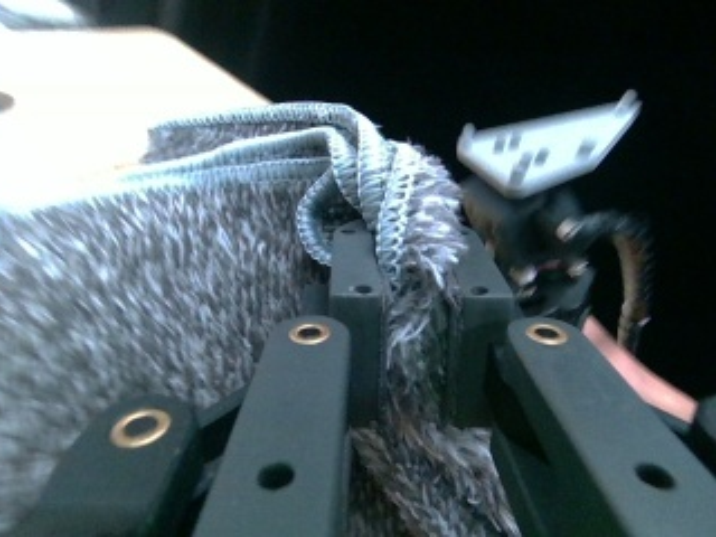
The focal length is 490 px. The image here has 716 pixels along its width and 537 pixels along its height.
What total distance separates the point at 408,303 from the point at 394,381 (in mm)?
16

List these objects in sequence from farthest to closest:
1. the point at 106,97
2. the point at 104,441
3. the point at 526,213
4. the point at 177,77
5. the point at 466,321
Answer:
the point at 177,77 → the point at 106,97 → the point at 526,213 → the point at 466,321 → the point at 104,441

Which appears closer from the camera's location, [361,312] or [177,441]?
[177,441]

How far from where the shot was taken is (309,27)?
1.25m

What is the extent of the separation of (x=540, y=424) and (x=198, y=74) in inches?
21.90

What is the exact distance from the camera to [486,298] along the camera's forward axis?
0.273ft

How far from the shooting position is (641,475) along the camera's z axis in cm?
5.1

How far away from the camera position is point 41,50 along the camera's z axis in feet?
1.45

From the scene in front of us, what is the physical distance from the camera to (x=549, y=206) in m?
0.19

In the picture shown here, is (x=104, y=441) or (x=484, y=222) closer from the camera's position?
(x=104, y=441)

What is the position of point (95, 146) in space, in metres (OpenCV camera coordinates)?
(-0.201, -0.093, 0.373)

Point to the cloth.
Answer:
[119, 325]

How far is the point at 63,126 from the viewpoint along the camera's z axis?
0.38 metres

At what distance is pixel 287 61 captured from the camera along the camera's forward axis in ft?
4.39

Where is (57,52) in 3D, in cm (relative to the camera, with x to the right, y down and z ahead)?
(-27.7, -19.9, 45.0)

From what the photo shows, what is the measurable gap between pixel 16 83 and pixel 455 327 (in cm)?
45.0

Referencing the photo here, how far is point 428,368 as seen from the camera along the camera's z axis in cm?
9.4

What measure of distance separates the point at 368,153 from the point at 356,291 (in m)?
0.05
